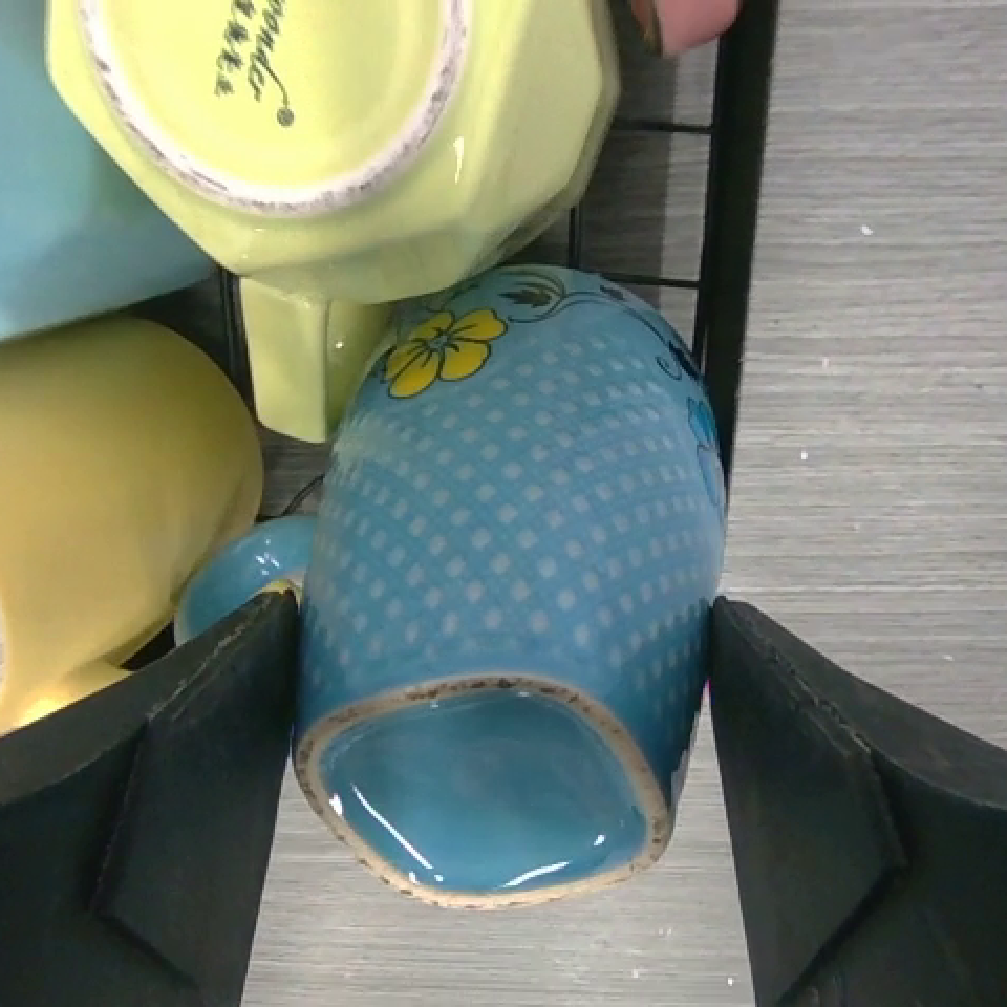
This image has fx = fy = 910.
If your gaze crosses the photo side to side and lands on the light blue cup at pixel (517, 550) later than the yellow-green mug at pixel (355, 137), which edge is it heading toward, left or right?
[1] right
[2] left
-> 1
To widen the gap between the yellow-green mug at pixel (355, 137) and the light blue cup at pixel (517, 550) by nudging only the light blue cup at pixel (517, 550), which side of the light blue cup at pixel (517, 550) do you touch, left or right, in the camera's view?
[1] right
[2] left
-> 2
